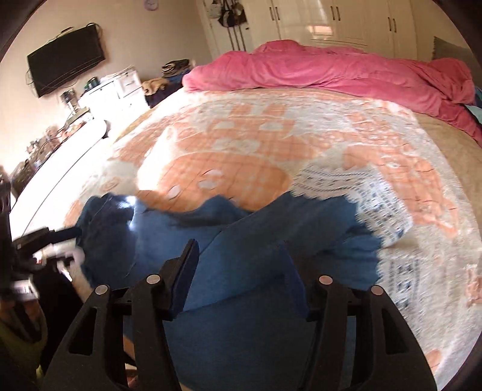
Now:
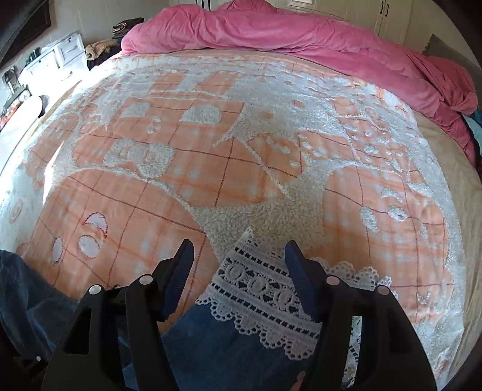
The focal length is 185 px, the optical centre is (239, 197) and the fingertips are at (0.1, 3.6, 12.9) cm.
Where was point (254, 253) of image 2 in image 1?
[310, 168]
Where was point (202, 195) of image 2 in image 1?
[281, 157]
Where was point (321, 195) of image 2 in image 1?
[342, 155]
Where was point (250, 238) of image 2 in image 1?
[308, 165]
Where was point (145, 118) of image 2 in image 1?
[235, 128]
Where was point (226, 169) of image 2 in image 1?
[291, 147]
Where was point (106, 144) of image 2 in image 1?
[209, 141]
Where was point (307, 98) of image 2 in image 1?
[333, 115]
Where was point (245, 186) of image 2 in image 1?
[302, 153]
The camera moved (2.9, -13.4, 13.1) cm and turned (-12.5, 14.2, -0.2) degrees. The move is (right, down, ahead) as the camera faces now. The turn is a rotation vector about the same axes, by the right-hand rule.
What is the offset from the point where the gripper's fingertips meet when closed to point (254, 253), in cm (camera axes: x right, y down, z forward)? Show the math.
Same point in image 1: (310, 168)
Lens distortion: small
Without the rotation = (310, 168) rotated by (12.5, -14.2, 0.2) degrees = (264, 128)
Parallax in y = 128 - 253 = -125 px
Pixels from centre = 128 - 197 = -69 px
Depth = (focal length * move down - pixels from centre * move ahead) / parallax = (185 * (-13.4) - (-69) * 13.1) / (-125) = (-2479 - (-903.9)) / (-125) = -1575.1 / (-125) = 12.6 cm
Right of the camera = (x - centre x) * depth / focal length = (254 - 239) * 12.6 / 185 = 1.0 cm
Down from the camera = (y - centre y) * depth / focal length = (253 - 197) * 12.6 / 185 = 3.8 cm
Offset = (right, down, depth) - fingertips = (1.0, 3.8, 12.6) - (0.1, 3.6, 12.9) = (0.9, 0.2, -0.3) cm
Between the fingers? yes
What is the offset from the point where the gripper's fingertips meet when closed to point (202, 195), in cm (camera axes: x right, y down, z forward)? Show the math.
Same point in image 1: (281, 157)
Lens distortion: small
Without the rotation = (281, 157) rotated by (12.5, -14.2, 0.2) degrees = (236, 114)
Parallax in y = 114 - 195 = -81 px
Pixels from centre = 114 - 197 = -83 px
Depth = (focal length * move down - pixels from centre * move ahead) / parallax = (185 * (-13.4) - (-83) * 13.1) / (-81) = (-2479 - (-1087.3)) / (-81) = -1391.7 / (-81) = 17.2 cm
Right of the camera = (x - centre x) * depth / focal length = (202 - 239) * 17.2 / 185 = -3.4 cm
Down from the camera = (y - centre y) * depth / focal length = (195 - 197) * 17.2 / 185 = -0.2 cm
Offset = (right, down, depth) - fingertips = (-3.4, -0.2, 17.2) - (0.1, 3.6, 12.9) = (-3.5, -3.8, 4.3) cm
Between the fingers? no
